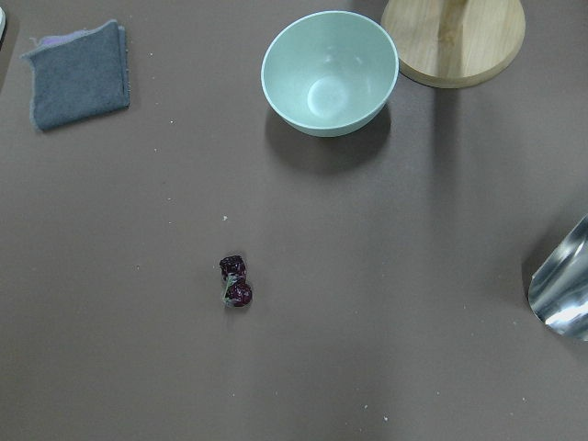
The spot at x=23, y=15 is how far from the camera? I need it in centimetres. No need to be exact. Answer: 58 cm.
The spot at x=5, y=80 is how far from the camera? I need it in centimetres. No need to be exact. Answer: 56 cm.
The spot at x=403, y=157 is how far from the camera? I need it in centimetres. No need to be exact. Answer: 44 cm.
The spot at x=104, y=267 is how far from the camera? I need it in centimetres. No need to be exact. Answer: 46 cm.
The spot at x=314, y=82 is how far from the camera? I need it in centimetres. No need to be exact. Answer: 46 cm.
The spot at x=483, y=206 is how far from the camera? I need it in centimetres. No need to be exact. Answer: 41 cm.
